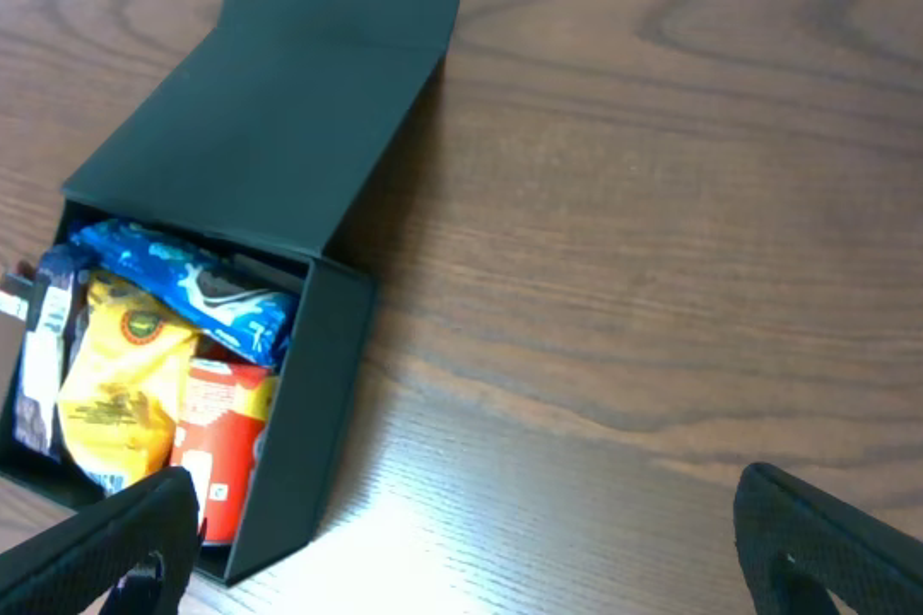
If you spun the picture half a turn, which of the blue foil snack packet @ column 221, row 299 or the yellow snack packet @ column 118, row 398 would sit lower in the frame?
The blue foil snack packet
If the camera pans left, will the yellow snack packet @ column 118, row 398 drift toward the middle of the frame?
Yes
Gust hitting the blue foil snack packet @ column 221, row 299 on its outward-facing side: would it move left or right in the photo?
Right
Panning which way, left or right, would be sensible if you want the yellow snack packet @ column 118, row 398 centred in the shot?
Left
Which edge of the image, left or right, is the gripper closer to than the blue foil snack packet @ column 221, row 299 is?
Right
